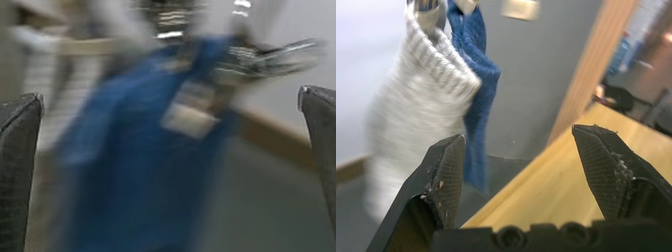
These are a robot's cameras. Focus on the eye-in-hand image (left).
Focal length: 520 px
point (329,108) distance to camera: 9 cm.
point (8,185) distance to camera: 8 cm.
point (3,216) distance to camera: 7 cm.
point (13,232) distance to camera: 8 cm.
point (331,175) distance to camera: 9 cm.
